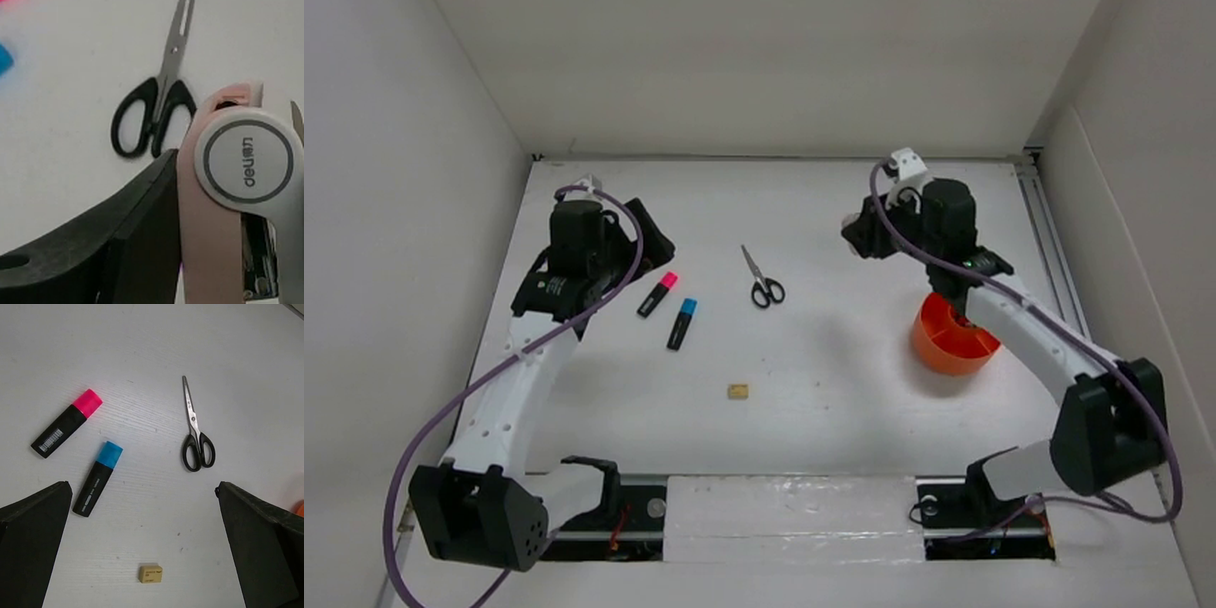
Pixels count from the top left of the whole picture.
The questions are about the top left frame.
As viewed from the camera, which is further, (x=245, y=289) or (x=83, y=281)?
(x=245, y=289)

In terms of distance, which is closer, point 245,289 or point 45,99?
point 245,289

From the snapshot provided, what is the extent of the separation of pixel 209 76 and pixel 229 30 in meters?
0.04

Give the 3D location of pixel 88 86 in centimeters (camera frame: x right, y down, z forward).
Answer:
(-4.7, -5.0, 42.0)

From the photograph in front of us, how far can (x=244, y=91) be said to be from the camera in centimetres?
14.4

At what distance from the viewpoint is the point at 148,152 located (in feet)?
1.27

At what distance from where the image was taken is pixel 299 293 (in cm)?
13.4

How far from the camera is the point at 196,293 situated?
14.0 centimetres

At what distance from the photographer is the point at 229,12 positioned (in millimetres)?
388

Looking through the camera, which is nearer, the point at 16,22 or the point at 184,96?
the point at 184,96

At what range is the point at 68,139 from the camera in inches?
16.36

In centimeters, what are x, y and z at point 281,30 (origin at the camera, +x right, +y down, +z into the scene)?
(9.2, -8.7, 36.9)

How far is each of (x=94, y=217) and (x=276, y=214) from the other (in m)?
0.05

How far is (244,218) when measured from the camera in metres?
0.13

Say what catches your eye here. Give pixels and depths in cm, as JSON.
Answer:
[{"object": "pinkish-white stapler", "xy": [248, 209], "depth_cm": 12.8}, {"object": "scissors", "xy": [163, 81], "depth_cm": 39.3}]

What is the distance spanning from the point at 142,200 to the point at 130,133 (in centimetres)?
28.9

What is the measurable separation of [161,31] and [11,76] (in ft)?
0.42

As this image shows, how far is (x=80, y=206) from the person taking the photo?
0.40 metres
